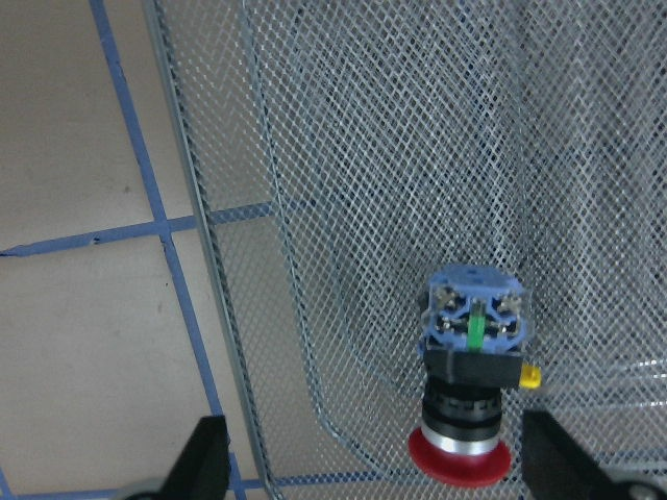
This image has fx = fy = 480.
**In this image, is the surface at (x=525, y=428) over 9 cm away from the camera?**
yes

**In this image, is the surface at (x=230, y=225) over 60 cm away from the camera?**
no

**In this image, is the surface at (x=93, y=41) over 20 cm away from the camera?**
yes

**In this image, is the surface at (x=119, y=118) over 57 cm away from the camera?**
no

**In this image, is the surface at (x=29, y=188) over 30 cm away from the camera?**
yes

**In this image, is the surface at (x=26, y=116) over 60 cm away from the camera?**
no

